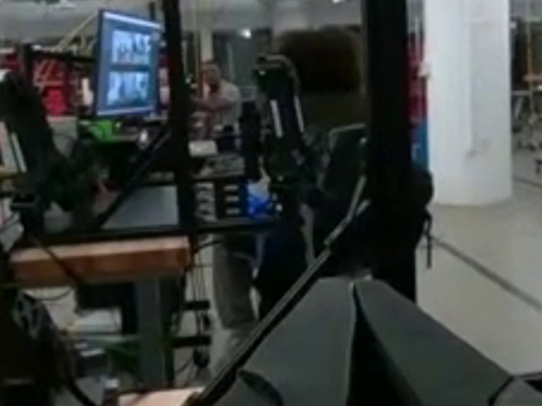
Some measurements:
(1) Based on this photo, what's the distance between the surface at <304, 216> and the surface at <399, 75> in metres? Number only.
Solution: 1.38
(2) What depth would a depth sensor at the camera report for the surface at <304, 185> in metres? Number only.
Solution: 2.06
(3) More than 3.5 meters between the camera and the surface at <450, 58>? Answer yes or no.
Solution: Yes.
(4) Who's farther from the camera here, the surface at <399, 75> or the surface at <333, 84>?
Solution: surface at <333, 84>
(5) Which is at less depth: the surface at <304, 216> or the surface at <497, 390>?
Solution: surface at <497, 390>
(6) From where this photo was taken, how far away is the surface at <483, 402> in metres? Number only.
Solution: 0.07
